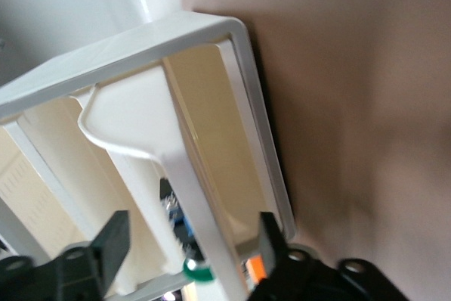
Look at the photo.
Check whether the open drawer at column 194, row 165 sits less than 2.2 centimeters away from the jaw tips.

no

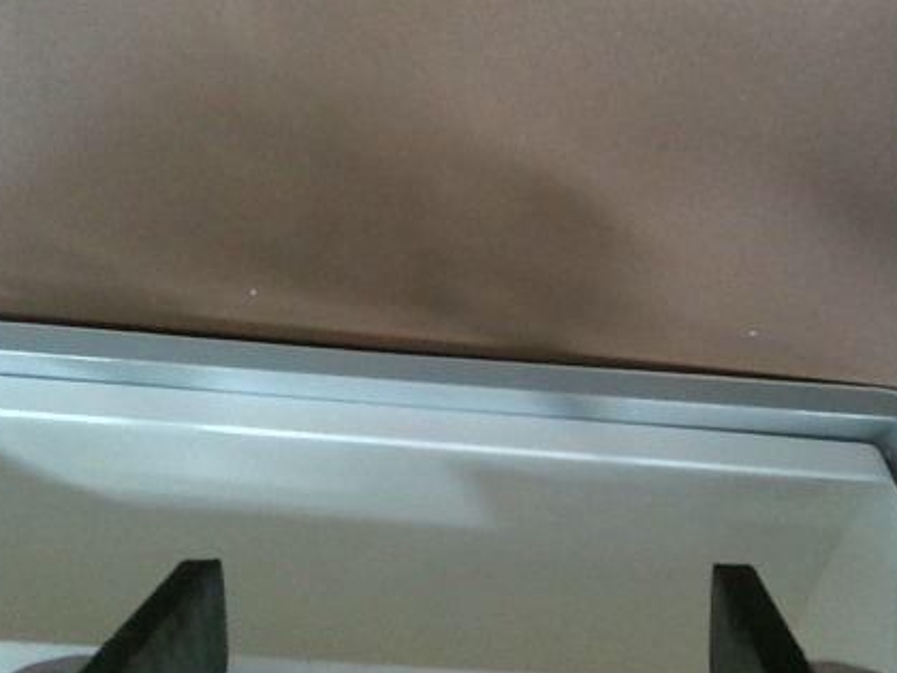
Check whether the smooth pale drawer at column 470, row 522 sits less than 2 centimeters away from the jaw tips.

no

